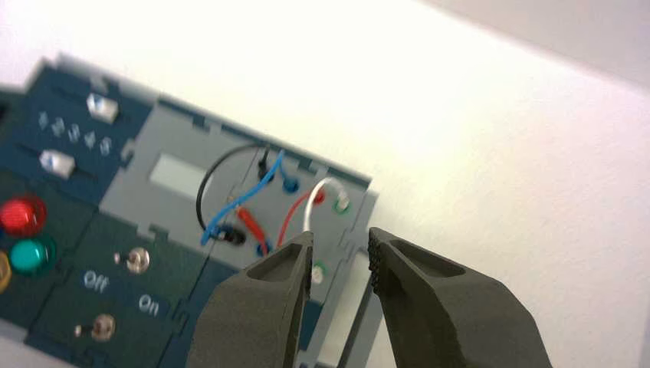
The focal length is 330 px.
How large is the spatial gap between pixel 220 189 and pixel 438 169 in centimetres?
24.1

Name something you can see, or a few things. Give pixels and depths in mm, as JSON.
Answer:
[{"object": "red plug", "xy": [252, 222], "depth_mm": 257}]

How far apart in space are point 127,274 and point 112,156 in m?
0.098

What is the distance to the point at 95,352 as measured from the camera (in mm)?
241

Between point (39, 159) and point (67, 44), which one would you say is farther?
point (67, 44)

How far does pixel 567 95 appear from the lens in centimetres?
39.8

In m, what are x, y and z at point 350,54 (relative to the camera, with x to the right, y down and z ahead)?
(0.037, -0.159, 0.395)

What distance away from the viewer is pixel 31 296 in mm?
246

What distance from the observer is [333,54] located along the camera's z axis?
39.4 cm

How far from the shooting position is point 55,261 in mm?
252

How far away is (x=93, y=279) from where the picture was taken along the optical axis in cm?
25.1

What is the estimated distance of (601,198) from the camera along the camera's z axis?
373mm

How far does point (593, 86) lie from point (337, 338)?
1.422ft

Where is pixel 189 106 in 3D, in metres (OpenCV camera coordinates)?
(-0.114, -0.069, 0.283)

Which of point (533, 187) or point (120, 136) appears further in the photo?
point (533, 187)

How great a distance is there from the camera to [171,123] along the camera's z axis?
0.279m

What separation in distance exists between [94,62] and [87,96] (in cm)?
13.4

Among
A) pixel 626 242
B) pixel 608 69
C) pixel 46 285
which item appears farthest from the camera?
pixel 608 69
